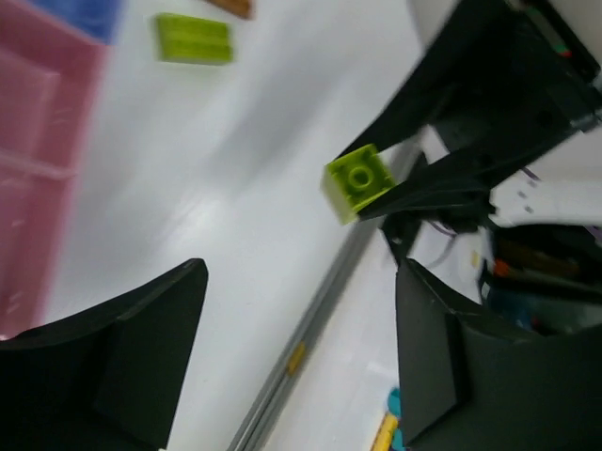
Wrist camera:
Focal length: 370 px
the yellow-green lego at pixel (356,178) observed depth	22.4 cm.
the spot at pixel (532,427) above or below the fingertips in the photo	Below.
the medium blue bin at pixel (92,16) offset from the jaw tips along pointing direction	15.8 cm.
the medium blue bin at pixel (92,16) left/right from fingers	Left 12.2 cm.
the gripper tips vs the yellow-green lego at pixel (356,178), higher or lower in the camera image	Lower.
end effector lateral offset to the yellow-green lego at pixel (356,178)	Right 3.9 cm.
